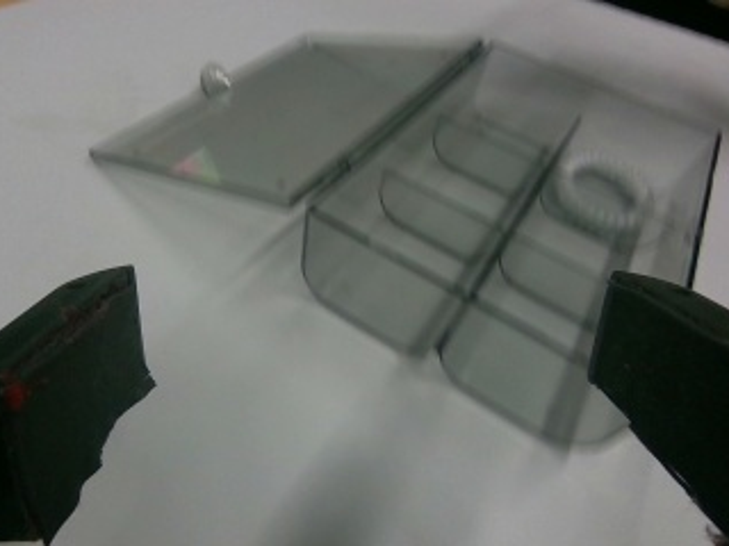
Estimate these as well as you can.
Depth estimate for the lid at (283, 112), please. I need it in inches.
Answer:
The depth is 11.1 in.
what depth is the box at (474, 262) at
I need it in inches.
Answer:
The box at (474, 262) sits about 8.9 in away.
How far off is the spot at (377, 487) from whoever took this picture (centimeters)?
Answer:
It's roughly 15.6 cm from the lens.
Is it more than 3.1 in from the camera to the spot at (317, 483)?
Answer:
Yes
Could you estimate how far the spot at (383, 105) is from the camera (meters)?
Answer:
Depth: 0.306 m.
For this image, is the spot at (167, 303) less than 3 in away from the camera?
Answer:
No
